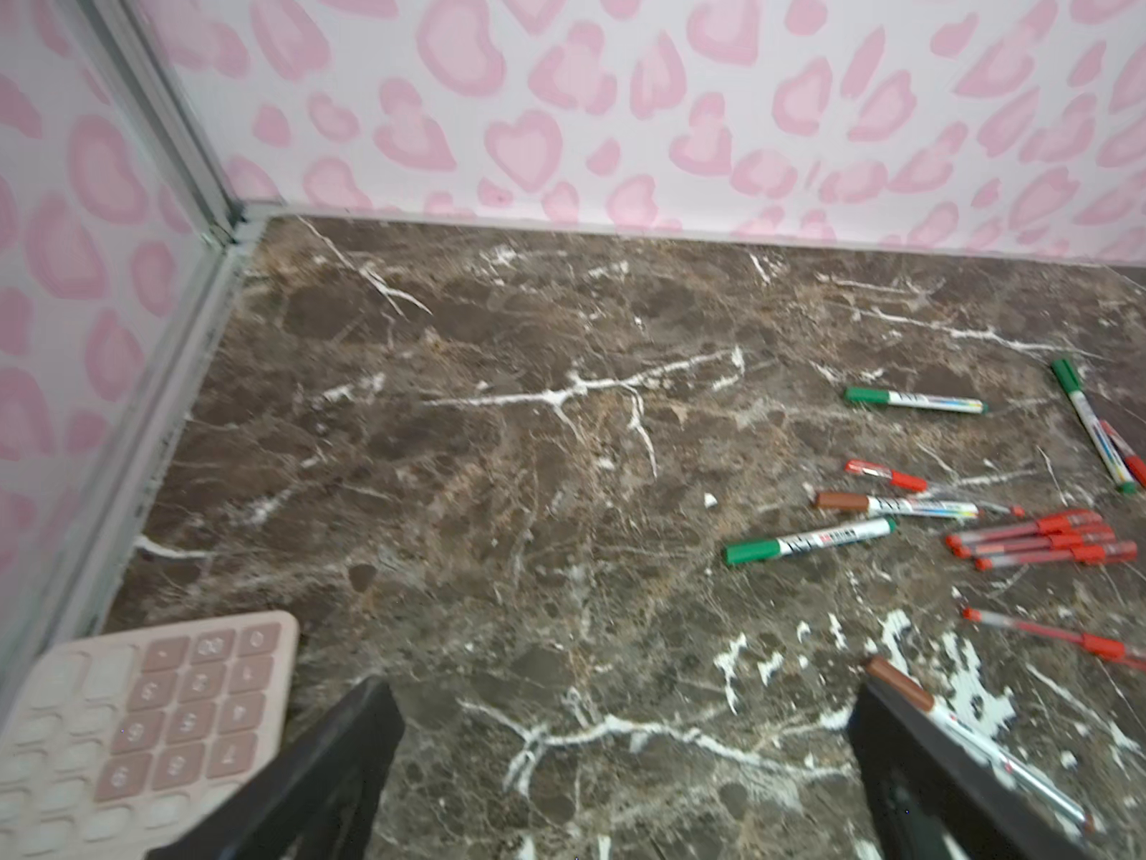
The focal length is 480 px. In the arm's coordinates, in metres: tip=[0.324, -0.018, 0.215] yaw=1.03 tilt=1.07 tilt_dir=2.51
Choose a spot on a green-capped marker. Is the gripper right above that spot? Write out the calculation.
Green-capped marker: at (849, 532)
Going straight down, the gripper lands at: (555, 756)
Gap right in the picture ≈ 0.206 m
Gap up in the picture ≈ 0.129 m
Picture right, in the arm's axes = (cos(yaw), sin(yaw)) = (cos(1.03), sin(1.03)) = (0.515, 0.857)
Picture up, in the arm's axes = (-sin(yaw), cos(yaw)) = (-0.857, 0.515)
Move = gap right * picture right + gap up * picture up = 0.206 * (0.515, 0.857) + 0.129 * (-0.857, 0.515) = (-0.004, 0.243) m
Target = tip + move = (0.324, -0.018) + (-0.004, 0.243) = (0.320, 0.225) m
Length of the move = sqrt((-0.004)^2 + 0.243^2) = 0.243 m
Lined up (within 0.02 m)? 0.243 >= 0.02, so no
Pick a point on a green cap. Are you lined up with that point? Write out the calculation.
Green cap: at (758, 550)
Going straight down, the gripper lands at: (555, 756)
Gap right in the picture ≈ 0.133 m
Gap up in the picture ≈ 0.113 m
Picture right, in the arm's axes = (cos(yaw), sin(yaw)) = (cos(1.03), sin(1.03)) = (0.515, 0.857)
Picture up, in the arm's axes = (-sin(yaw), cos(yaw)) = (-0.857, 0.515)
Move = gap right * picture right + gap up * picture up = 0.133 * (0.515, 0.857) + 0.113 * (-0.857, 0.515) = (-0.028, 0.172) m
Target = tip + move = (0.324, -0.018) + (-0.028, 0.172) = (0.296, 0.154) m
Length of the move = sqrt((-0.028)^2 + 0.172^2) = 0.174 m
Lined up (within 0.02 m)? 0.174 >= 0.02, so no
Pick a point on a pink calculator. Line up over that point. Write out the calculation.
Pink calculator: at (142, 727)
Going straight down, the gripper lands at: (555, 756)
Gap right in the picture ≈ -0.199 m
Gap up in the picture ≈ 0.011 m
Picture right, in the arm's axes = (cos(yaw), sin(yaw)) = (cos(1.03), sin(1.03)) = (0.515, 0.857)
Picture up, in the arm's axes = (-sin(yaw), cos(yaw)) = (-0.857, 0.515)
Move = gap right * picture right + gap up * picture up = -0.199 * (0.515, 0.857) + 0.011 * (-0.857, 0.515) = (-0.112, -0.165) m
Target = tip + move = (0.324, -0.018) + (-0.112, -0.165) = (0.212, -0.183) m
Length of the move = sqrt((-0.112)^2 + (-0.165)^2) = 0.199 m
Lined up to begin with (within 0.02 m)? 0.199 >= 0.02, so no
